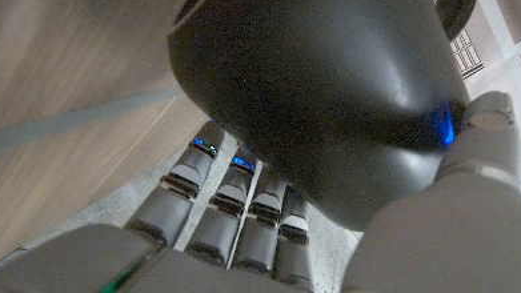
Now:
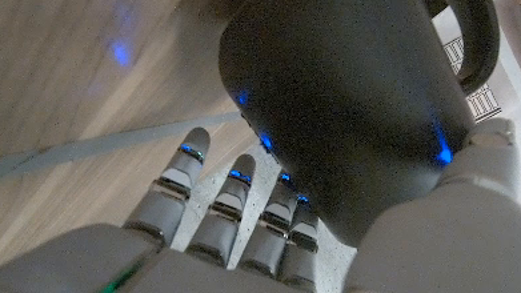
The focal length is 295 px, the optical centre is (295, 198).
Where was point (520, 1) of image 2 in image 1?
out of view
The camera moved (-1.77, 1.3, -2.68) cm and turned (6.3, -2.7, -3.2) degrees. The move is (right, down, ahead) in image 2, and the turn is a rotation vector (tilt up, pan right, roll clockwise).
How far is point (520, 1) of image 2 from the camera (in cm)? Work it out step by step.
Match in image 1: out of view, so can't triangulate
Depth ≈ 43.6 cm
